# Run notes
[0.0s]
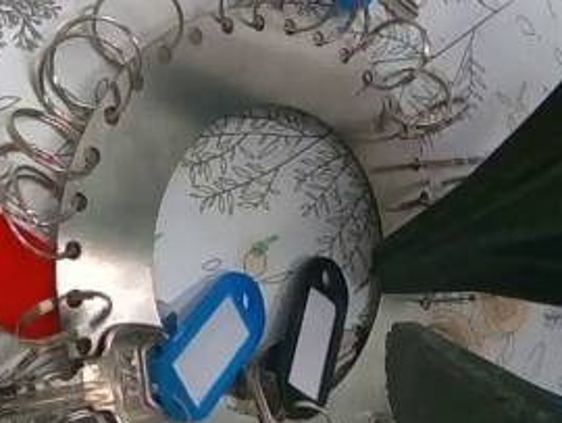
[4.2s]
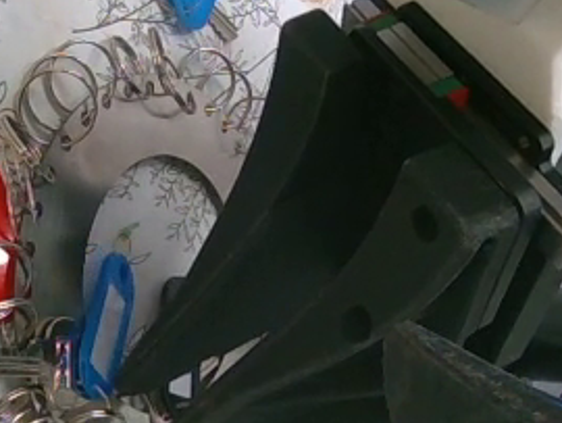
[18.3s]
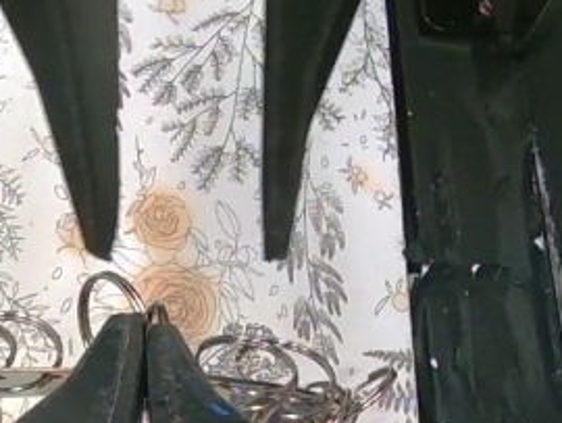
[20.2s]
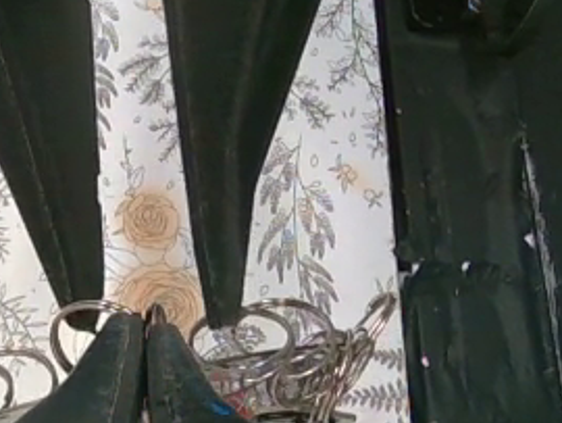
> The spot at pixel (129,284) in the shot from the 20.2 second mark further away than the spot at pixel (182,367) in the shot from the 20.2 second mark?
yes
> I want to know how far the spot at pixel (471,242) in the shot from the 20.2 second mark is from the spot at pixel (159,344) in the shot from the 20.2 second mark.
29.6 cm
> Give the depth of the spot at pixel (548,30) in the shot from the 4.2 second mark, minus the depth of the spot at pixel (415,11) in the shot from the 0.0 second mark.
-11.8 cm
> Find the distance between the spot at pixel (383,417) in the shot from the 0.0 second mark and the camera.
26.1 cm
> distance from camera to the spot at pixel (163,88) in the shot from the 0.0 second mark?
21.1 cm
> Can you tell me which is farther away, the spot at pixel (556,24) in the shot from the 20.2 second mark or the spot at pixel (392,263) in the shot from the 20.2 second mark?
the spot at pixel (556,24) in the shot from the 20.2 second mark
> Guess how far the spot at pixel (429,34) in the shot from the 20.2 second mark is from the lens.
44.3 cm
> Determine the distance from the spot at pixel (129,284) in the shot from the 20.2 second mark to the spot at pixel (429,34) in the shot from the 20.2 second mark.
20.7 cm
